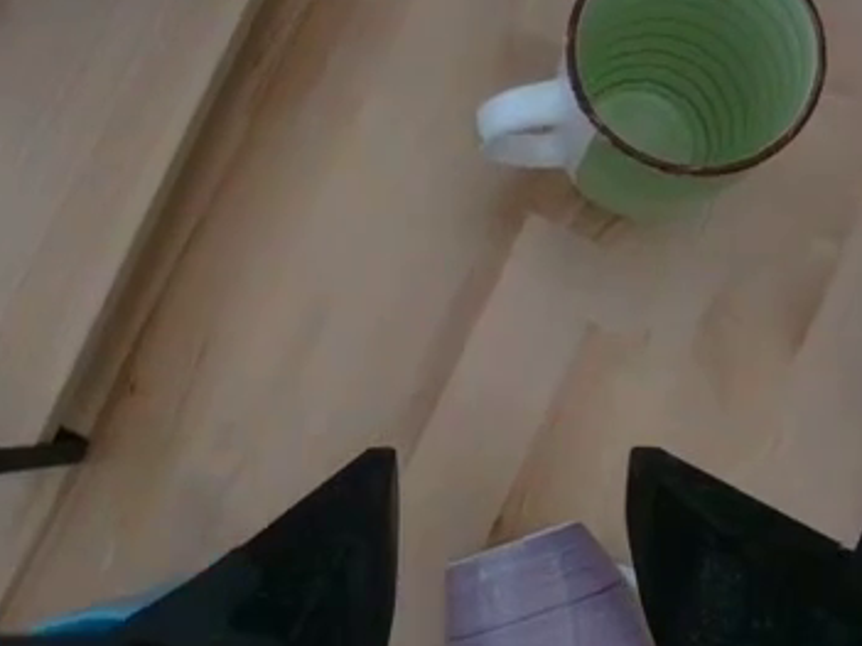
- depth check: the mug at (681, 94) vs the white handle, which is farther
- The mug
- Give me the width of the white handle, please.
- 3.1 centimetres
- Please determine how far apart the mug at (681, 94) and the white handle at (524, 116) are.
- 10.3 centimetres
